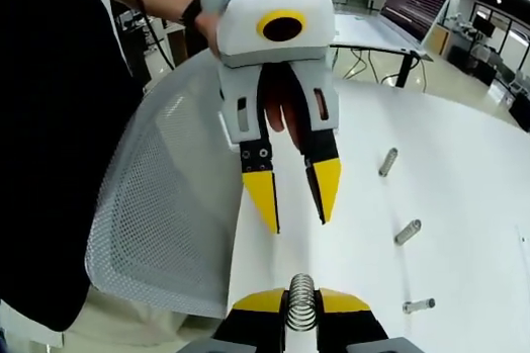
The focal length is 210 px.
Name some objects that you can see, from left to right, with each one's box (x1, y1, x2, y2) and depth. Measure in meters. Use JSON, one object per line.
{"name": "gray mesh chair", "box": [86, 52, 242, 318], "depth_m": 0.197}
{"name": "white desk", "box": [332, 13, 426, 88], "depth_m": 0.420}
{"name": "small metal cylinder", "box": [378, 148, 398, 177], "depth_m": 0.330}
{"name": "small metal cylinder", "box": [394, 219, 422, 246], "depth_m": 0.231}
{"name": "small metal cylinder", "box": [403, 298, 436, 314], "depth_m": 0.219}

